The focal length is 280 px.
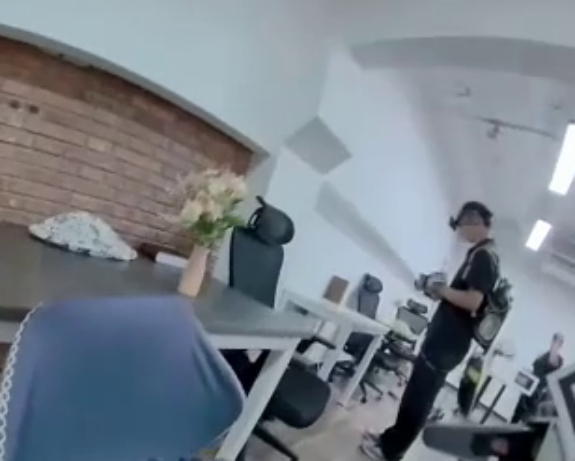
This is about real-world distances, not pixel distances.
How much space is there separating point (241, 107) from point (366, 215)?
4.984ft

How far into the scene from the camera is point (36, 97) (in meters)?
0.768

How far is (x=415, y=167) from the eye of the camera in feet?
10.572

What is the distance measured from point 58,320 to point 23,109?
1037 mm

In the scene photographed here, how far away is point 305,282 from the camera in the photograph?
2.296 meters

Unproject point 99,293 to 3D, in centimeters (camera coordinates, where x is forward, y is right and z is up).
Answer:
(43.5, -34.2, -10.5)

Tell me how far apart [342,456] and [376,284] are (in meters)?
1.947

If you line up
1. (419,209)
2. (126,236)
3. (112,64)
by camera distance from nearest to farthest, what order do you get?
(112,64) < (126,236) < (419,209)

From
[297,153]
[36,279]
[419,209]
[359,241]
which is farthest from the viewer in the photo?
[419,209]

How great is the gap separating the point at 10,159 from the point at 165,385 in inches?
40.31

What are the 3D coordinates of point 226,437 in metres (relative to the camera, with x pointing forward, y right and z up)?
(0.815, -0.164, -0.726)

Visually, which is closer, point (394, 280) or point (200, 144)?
point (200, 144)

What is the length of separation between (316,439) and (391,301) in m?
2.730

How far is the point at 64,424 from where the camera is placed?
16.6 cm

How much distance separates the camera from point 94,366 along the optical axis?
22.3 cm

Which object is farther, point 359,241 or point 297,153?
point 359,241

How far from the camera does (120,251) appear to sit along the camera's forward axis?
0.882 metres

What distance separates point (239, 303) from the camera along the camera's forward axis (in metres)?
0.880

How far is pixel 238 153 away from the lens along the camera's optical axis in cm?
155.5

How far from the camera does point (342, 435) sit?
174.9 cm

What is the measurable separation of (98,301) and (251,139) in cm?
126.6

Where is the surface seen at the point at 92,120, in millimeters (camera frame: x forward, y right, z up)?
(949, -707, 490)

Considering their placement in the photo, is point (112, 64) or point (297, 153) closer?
point (112, 64)
